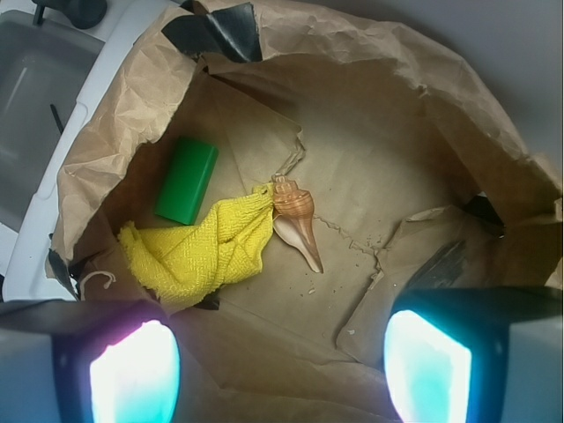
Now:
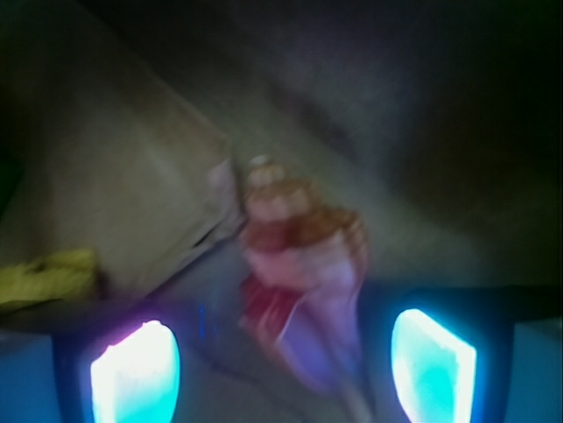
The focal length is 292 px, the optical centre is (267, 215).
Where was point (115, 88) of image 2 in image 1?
[245, 111]
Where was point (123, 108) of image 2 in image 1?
[250, 118]
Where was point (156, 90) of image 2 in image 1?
[260, 109]
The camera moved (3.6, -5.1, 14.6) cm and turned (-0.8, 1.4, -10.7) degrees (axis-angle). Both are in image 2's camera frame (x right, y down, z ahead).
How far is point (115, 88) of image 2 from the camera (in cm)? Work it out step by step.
Same point in image 1: (245, 111)
Lens distortion: too large to triangulate
Depth ≈ 8.0 cm
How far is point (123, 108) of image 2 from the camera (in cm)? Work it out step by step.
Same point in image 1: (250, 118)
Lens distortion: small
Corrected for the turn = (250, 118) rotated by (0.8, -1.4, 10.7) degrees = (262, 111)
Shift in x = 262 - 123 = 139 px
Pixels from centre = 262 - 267 = -5 px
Depth = (focal length · move right - pixels from centre · move ahead) / shift = (292 · 3.6 - (-5) · 14.6) / 139 = (1051.2 - (-73)) / 139 = 1124.2 / 139 = 8.1 cm
